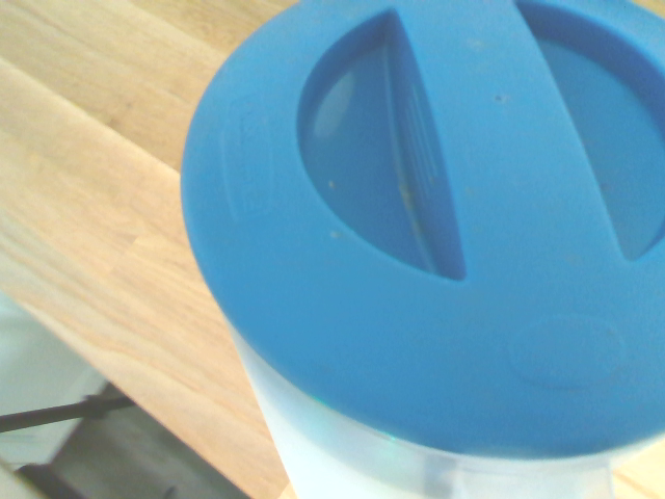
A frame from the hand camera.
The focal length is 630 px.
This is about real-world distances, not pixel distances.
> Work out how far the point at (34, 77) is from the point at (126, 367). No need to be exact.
Looks like 26 centimetres.
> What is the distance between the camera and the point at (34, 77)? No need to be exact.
Its depth is about 52 centimetres.
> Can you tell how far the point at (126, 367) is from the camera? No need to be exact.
I'd estimate 44 centimetres.
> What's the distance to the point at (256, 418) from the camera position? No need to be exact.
Looks like 42 centimetres.
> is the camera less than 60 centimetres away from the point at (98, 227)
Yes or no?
yes
